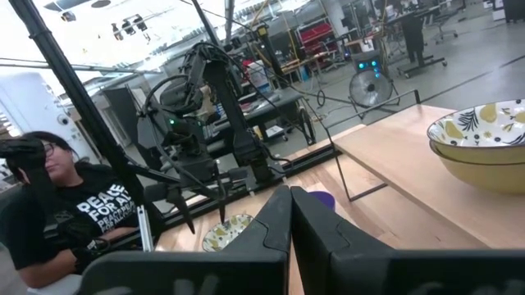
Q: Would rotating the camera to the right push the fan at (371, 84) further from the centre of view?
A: no
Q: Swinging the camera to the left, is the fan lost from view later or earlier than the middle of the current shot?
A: earlier
